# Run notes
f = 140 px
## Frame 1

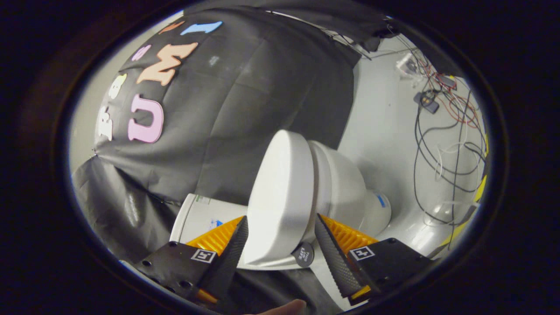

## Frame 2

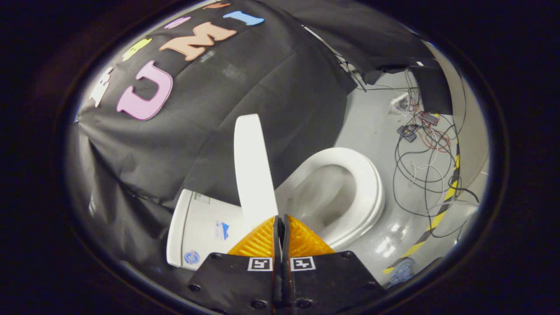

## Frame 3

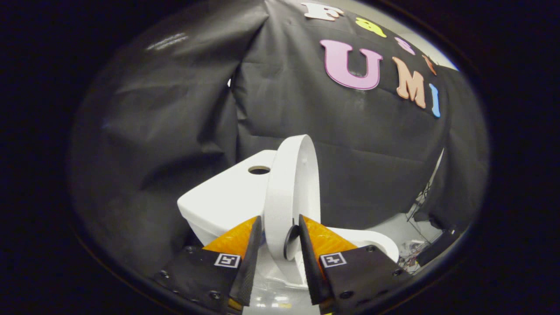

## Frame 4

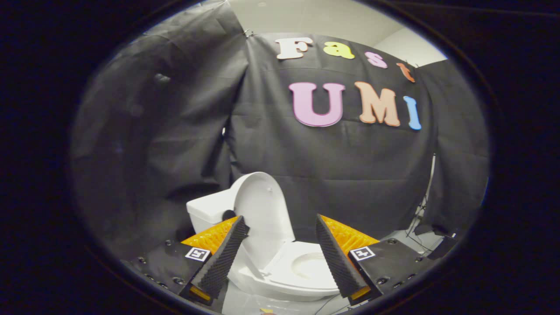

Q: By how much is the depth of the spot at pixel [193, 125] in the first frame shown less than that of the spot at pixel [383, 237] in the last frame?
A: 173 mm.
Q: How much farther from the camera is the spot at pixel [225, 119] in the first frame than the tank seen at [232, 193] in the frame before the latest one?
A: 409 mm.
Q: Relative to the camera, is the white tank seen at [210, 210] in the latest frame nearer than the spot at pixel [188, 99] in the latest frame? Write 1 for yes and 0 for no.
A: 1
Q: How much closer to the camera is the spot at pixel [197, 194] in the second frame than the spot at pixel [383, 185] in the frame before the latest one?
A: 226 mm.
